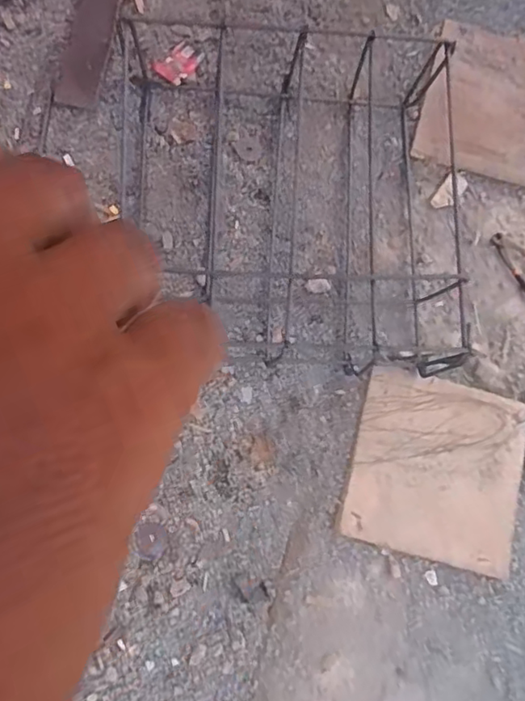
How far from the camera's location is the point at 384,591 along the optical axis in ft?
4.330

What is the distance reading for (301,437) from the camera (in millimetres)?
1342

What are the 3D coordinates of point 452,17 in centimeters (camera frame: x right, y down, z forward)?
(50.6, -88.9, 151.7)

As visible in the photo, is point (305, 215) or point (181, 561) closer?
point (181, 561)

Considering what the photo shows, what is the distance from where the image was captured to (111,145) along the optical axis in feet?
4.559

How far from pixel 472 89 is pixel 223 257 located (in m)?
0.780

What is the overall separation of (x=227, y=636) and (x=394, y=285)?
889 mm

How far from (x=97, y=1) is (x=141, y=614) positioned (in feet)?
4.860

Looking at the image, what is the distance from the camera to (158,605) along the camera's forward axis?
49.64 inches

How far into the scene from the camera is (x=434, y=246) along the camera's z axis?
1430mm

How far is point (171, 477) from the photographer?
4.248 feet

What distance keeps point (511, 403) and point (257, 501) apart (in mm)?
642

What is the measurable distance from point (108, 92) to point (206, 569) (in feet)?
3.805

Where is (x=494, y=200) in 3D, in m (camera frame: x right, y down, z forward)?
(0.585, -0.380, 1.460)

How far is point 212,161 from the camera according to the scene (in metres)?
1.390

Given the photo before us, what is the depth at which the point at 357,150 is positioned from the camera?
145.1 centimetres

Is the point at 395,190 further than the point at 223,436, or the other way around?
the point at 395,190

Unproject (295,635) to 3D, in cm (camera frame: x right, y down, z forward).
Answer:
(7.0, 62.3, 128.9)

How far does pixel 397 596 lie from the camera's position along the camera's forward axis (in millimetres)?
1319

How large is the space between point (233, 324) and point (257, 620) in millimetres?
655
